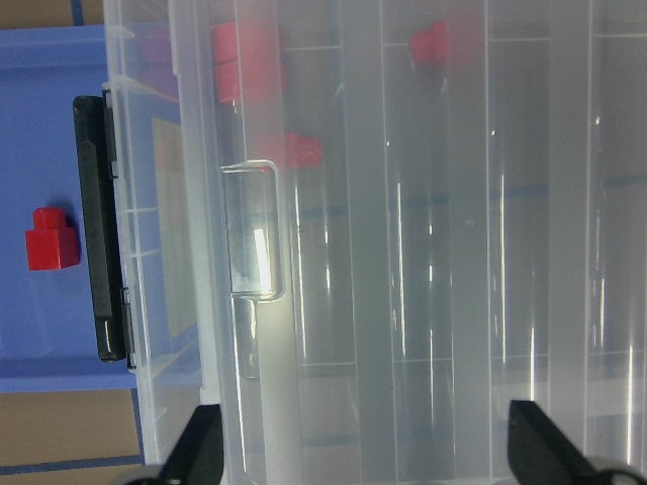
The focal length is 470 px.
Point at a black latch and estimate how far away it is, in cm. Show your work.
Location: (101, 233)
Edges: (87, 96), (113, 361)
Size in pixels = √((113 - 87)² + (361 - 96)²) = 266 px
Real size ≈ 17.6 cm
Depth = focal length · real size / size in pixels = 470 · 17.6 / 266 = 31.1 cm
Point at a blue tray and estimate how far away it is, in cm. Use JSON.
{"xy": [40, 131], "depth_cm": 44.5}
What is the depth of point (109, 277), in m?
0.313
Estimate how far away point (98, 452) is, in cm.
48.5
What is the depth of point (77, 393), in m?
0.475
